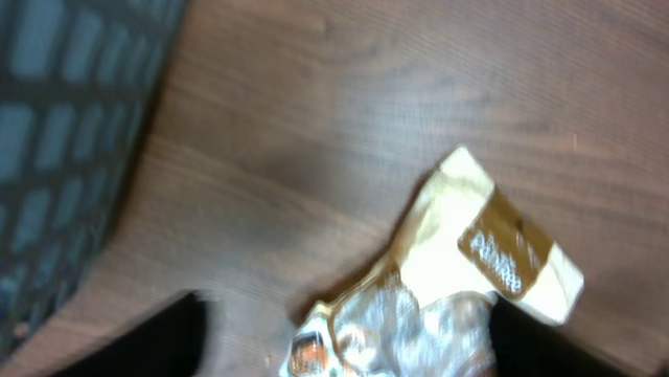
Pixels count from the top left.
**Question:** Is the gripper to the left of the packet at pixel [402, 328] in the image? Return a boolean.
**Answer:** true

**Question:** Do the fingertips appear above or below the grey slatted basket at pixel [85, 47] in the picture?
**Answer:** below

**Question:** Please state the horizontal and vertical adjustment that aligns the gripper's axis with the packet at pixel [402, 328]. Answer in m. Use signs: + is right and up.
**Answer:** 0.051, -0.132

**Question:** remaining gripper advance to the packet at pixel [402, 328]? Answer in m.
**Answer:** 0.111

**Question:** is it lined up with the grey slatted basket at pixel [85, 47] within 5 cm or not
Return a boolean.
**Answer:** false

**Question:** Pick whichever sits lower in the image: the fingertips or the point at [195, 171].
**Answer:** the fingertips

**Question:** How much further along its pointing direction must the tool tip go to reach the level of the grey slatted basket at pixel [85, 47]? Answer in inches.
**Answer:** 2.6

